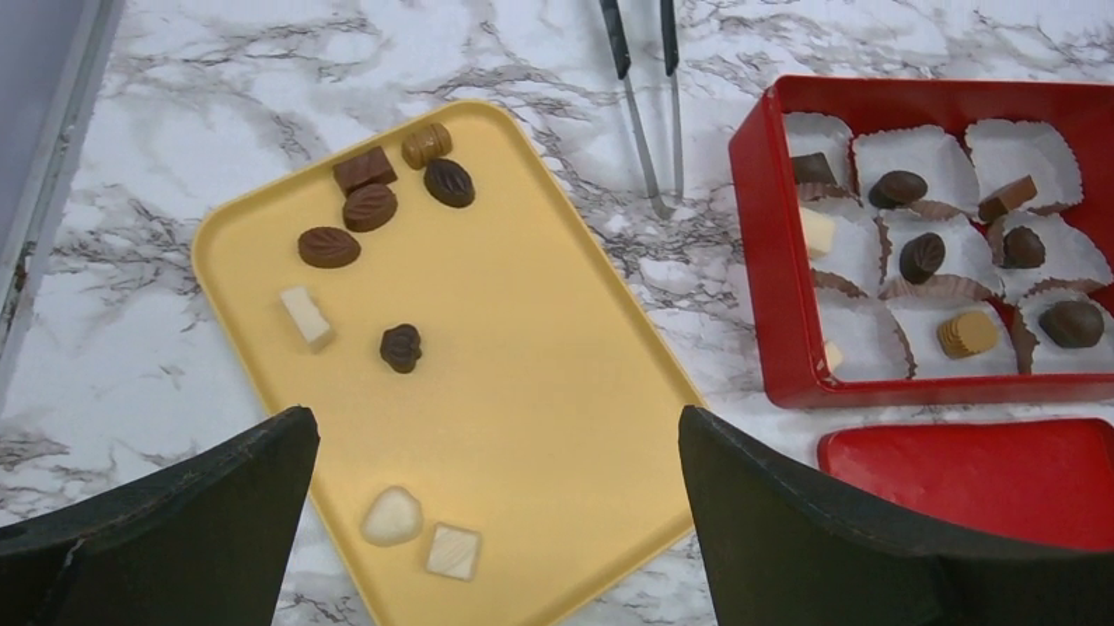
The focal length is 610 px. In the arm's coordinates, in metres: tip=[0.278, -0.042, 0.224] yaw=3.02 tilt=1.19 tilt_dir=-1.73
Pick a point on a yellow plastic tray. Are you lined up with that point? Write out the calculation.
Yellow plastic tray: pixel (521, 433)
Spot straight below the gripper: (476, 491)
Gap right in the picture ≈ 0.026 m
Gap up in the picture ≈ 0.033 m
Picture right, in the arm's axes = (cos(yaw), sin(yaw)) = (cos(3.02), sin(3.02)) = (-0.993, 0.121)
Picture up, in the arm's axes = (-sin(yaw), cos(yaw)) = (-0.121, -0.993)
Move = gap right * picture right + gap up * picture up = 0.026 * (-0.993, 0.121) + 0.033 * (-0.121, -0.993) = (-0.030, -0.030) m
Target = tip + move = (0.278, -0.042) + (-0.030, -0.030) = (0.248, -0.072) m
Distance to move = sqrt((-0.030)^2 + (-0.030)^2) = 0.042 m
Lined up (within 0.02 m)? 0.042 >= 0.02, so no
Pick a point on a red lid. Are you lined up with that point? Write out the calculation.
Red lid: pixel (1012, 479)
Spot straight below the gripper: (476, 491)
Gap right in the picture ≈ 0.337 m
Gap up in the picture ≈ 0.008 m
Picture right, in the arm's axes = (cos(yaw), sin(yaw)) = (cos(3.02), sin(3.02)) = (-0.993, 0.121)
Picture up, in the arm's axes = (-sin(yaw), cos(yaw)) = (-0.121, -0.993)
Move = gap right * picture right + gap up * picture up = 0.337 * (-0.993, 0.121) + 0.008 * (-0.121, -0.993) = (-0.336, 0.033) m
Target = tip + move = (0.278, -0.042) + (-0.336, 0.033) = (-0.058, -0.009) m
Distance to move = sqrt((-0.336)^2 + 0.033^2) = 0.338 m
Lined up (within 0.02 m)? 0.338 >= 0.02, so no
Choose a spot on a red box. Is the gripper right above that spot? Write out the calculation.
Red box: pixel (872, 104)
Spot straight below the gripper: (476, 491)
Gap right in the picture ≈ 0.257 m
Gap up in the picture ≈ 0.249 m
Picture right, in the arm's axes = (cos(yaw), sin(yaw)) = (cos(3.02), sin(3.02)) = (-0.993, 0.121)
Picture up, in the arm's axes = (-sin(yaw), cos(yaw)) = (-0.121, -0.993)
Move = gap right * picture right + gap up * picture up = 0.257 * (-0.993, 0.121) + 0.249 * (-0.121, -0.993) = (-0.285, -0.216) m
Target = tip + move = (0.278, -0.042) + (-0.285, -0.216) = (-0.007, -0.258) m
Distance to move = sqrt((-0.285)^2 + (-0.216)^2) = 0.358 m
Lined up (within 0.02 m)? 0.358 >= 0.02, so no
